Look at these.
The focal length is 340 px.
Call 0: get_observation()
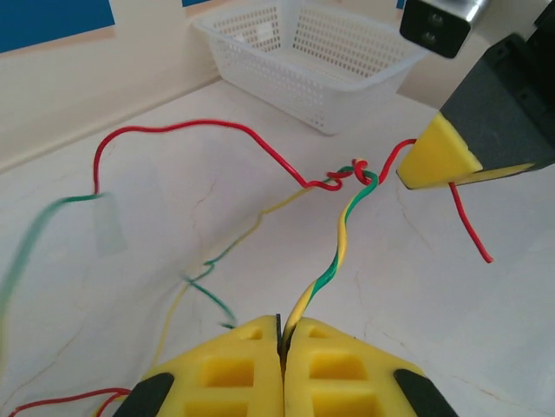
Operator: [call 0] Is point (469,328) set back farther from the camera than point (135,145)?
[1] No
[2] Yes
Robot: [1]
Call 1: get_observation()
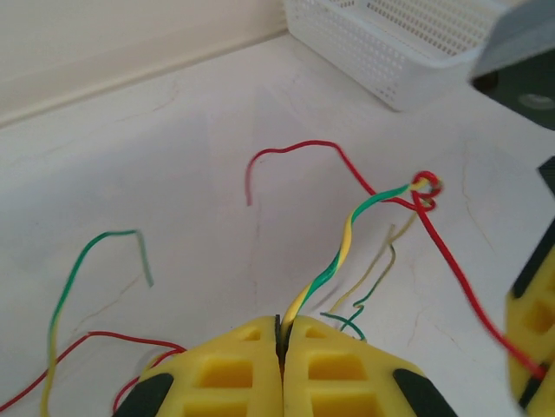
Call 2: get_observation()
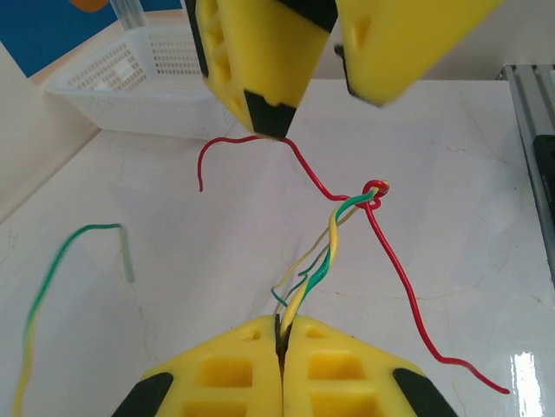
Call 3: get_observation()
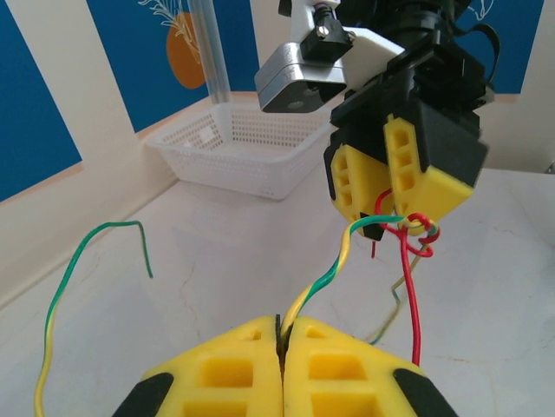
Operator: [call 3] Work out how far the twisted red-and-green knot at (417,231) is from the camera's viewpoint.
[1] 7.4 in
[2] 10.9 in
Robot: [1]
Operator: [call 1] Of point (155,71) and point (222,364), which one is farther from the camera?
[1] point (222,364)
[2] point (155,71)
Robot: [2]
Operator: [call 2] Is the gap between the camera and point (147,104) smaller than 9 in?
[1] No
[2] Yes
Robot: [1]
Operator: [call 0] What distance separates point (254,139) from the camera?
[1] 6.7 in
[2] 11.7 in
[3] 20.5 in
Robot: [3]
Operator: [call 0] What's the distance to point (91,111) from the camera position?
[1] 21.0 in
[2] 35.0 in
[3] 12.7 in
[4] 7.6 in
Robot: [1]
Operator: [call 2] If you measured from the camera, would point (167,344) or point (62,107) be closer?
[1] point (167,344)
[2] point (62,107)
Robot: [1]
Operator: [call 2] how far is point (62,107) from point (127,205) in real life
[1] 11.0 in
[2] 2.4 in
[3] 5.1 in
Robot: [1]
